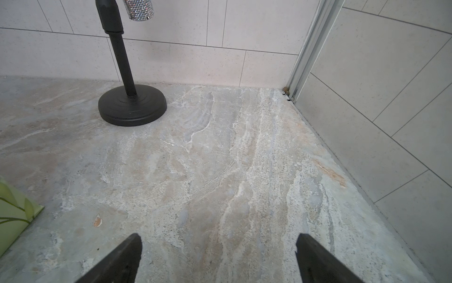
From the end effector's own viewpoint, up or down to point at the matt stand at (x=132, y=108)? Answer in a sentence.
The gripper should go up.

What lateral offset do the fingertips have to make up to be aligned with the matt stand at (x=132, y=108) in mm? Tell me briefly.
Just about 155 millimetres to the left.

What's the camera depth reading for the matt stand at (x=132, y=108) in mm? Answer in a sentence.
That's 278 millimetres.

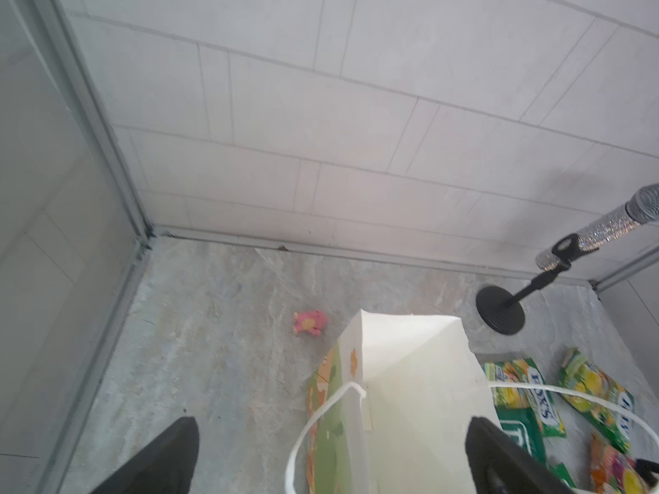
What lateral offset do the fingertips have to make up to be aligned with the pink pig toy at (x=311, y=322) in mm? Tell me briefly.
Just about 42 millimetres to the left.

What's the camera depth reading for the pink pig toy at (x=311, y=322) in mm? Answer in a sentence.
That's 509 millimetres.

